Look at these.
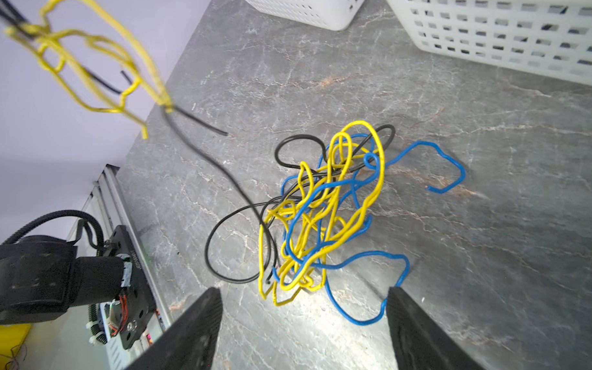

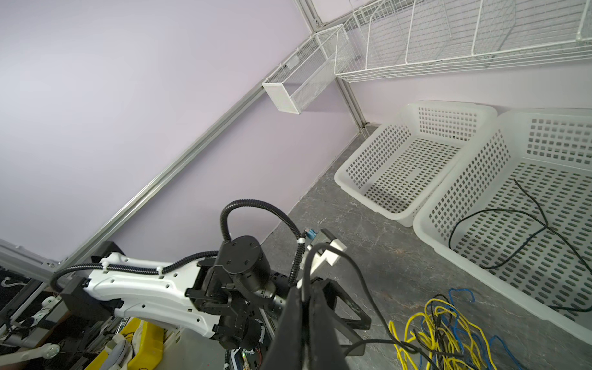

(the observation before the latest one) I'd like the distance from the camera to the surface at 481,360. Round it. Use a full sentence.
The estimated depth of the surface at 481,360 from the camera is 14cm.
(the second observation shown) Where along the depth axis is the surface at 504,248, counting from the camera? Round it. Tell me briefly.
The surface at 504,248 is at a depth of 40cm.
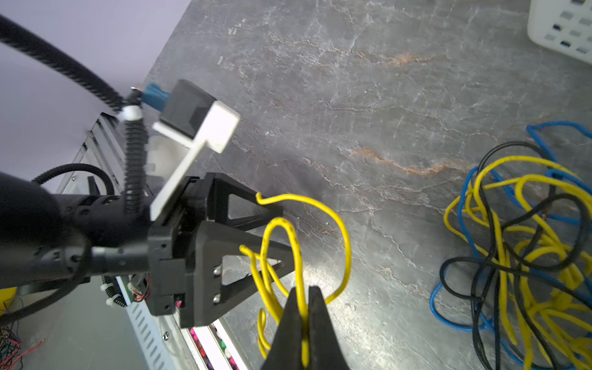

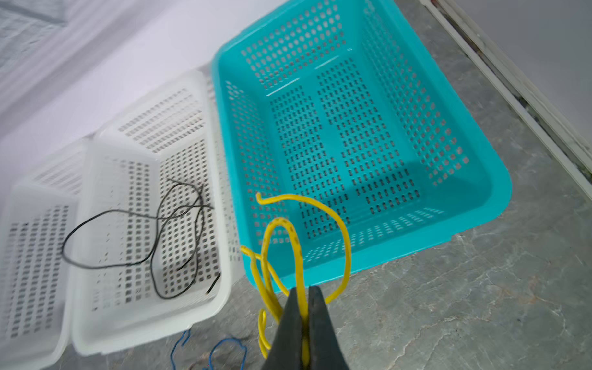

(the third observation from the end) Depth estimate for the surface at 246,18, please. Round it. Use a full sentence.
In camera coordinates, the surface at 246,18 has a depth of 65cm.
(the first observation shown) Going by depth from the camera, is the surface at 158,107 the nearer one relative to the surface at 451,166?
No
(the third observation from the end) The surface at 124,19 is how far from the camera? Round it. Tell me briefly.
Measured from the camera, the surface at 124,19 is 53cm away.
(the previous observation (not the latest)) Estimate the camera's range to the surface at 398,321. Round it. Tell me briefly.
The surface at 398,321 is at a depth of 19cm.
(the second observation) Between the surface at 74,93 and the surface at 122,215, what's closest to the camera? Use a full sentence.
The nearer to the camera, of the surface at 74,93 and the surface at 122,215, is the surface at 74,93.
